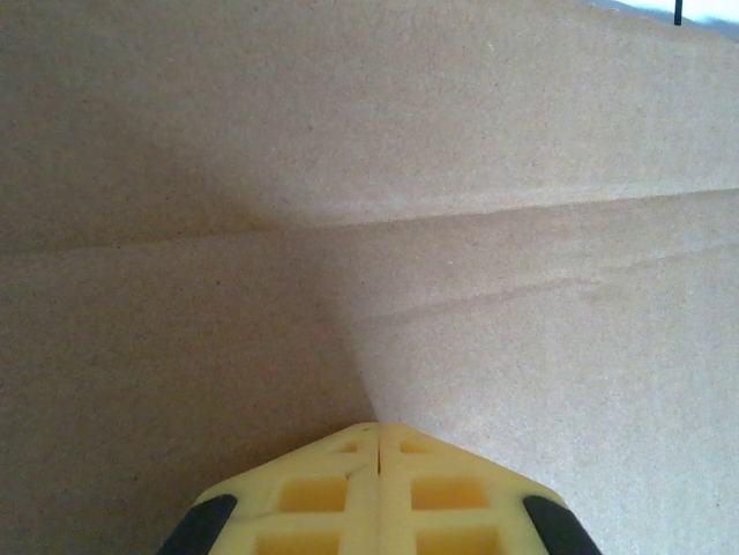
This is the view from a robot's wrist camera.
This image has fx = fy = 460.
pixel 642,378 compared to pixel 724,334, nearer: pixel 642,378
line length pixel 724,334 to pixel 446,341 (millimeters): 128
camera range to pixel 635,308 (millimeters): 139
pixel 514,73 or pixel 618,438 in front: pixel 514,73
